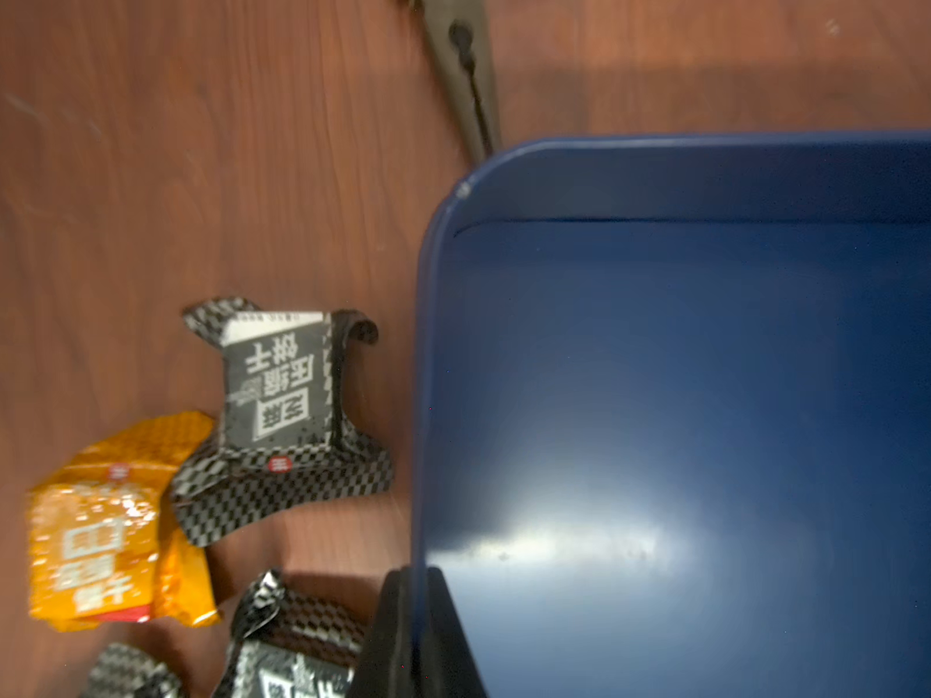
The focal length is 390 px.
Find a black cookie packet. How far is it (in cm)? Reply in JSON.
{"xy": [287, 454], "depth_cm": 12.0}
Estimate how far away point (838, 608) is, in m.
0.144
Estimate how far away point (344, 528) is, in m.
0.145
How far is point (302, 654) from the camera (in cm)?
12.5
